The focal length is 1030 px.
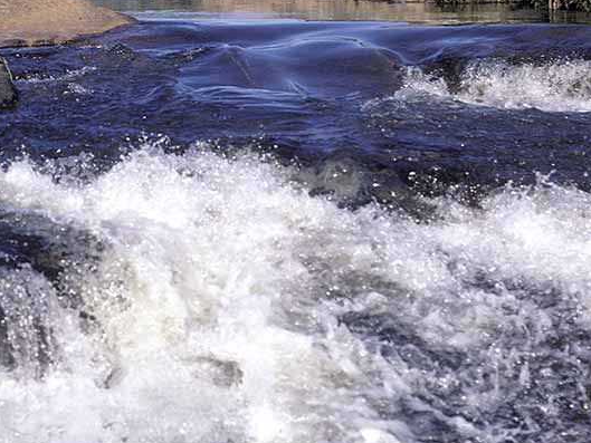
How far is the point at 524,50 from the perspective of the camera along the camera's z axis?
7.08 m

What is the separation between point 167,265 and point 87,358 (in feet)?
1.76

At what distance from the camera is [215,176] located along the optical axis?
452 centimetres

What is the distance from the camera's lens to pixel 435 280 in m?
3.78

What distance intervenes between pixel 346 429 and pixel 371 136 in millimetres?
2509

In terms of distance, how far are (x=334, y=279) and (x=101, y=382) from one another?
38.8 inches

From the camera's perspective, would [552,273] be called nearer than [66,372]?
No

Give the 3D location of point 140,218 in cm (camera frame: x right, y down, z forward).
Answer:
(-62, -1, 408)

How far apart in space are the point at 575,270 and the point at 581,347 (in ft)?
1.95

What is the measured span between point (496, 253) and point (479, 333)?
25.9 inches

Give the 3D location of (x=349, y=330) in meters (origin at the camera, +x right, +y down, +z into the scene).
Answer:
(0.17, 0.36, 3.42)

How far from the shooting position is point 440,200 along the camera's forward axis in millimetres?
4466

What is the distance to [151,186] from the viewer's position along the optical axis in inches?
172

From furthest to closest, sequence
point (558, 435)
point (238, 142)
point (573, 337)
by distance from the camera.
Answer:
point (238, 142) > point (573, 337) > point (558, 435)

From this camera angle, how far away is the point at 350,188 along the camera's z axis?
4489mm

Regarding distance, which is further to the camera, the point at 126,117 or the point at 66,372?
the point at 126,117

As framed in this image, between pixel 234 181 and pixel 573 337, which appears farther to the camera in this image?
pixel 234 181

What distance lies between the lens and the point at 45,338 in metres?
3.24

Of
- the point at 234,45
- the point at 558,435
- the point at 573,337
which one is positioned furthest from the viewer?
the point at 234,45

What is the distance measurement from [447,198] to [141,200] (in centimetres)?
131

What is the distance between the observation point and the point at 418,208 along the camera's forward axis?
14.4ft

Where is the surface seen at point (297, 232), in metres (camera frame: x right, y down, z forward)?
(0.01, 0.04, 4.09)

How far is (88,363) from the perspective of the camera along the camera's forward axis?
3.26 meters
